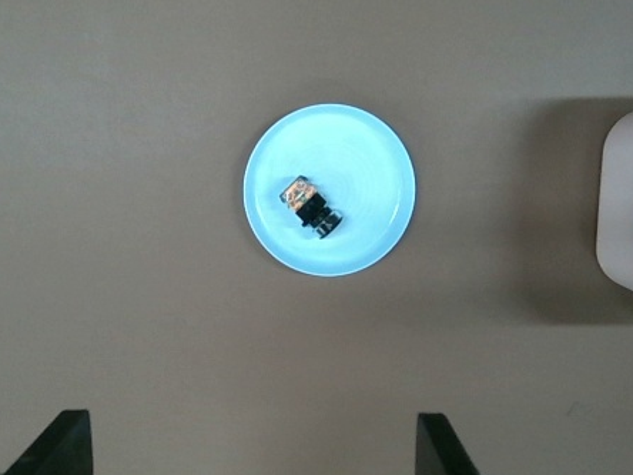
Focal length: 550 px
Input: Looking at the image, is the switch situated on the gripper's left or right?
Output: right
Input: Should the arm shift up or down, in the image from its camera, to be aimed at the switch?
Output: up
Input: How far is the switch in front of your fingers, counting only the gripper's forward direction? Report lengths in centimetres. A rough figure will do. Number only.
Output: 43
